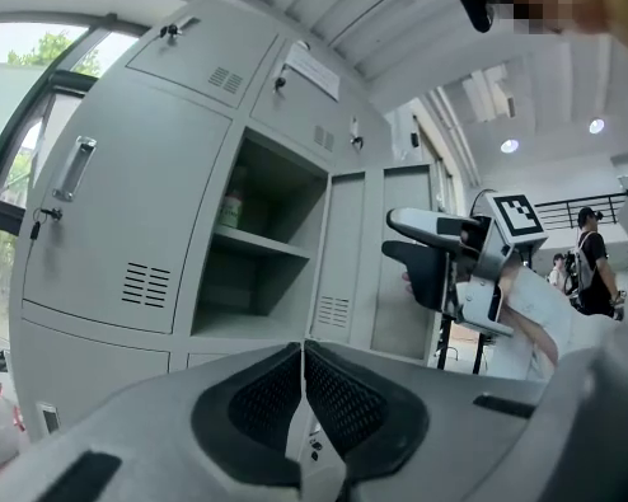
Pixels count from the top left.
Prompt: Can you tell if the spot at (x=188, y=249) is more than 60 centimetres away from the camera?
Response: no

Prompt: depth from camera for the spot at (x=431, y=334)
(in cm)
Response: About 30.9 centimetres from the camera.

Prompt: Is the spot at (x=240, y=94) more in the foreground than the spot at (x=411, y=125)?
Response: yes

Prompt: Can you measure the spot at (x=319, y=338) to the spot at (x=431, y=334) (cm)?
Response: I get 22.7 centimetres.

